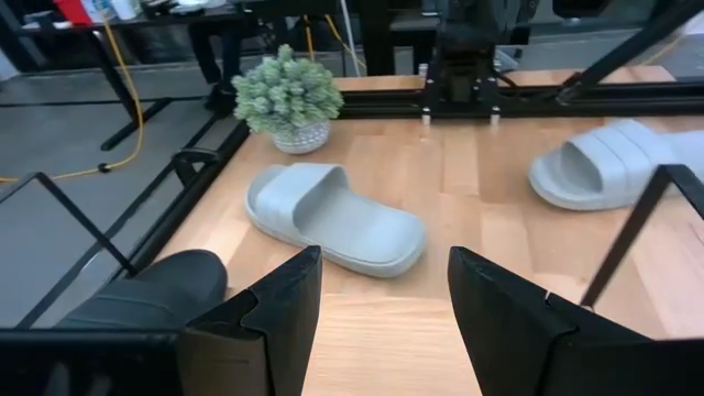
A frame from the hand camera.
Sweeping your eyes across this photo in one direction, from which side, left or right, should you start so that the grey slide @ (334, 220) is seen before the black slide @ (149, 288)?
Right.

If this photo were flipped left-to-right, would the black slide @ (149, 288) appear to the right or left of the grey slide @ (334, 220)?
Right.

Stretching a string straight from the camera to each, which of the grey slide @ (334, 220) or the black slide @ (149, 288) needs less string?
The black slide.

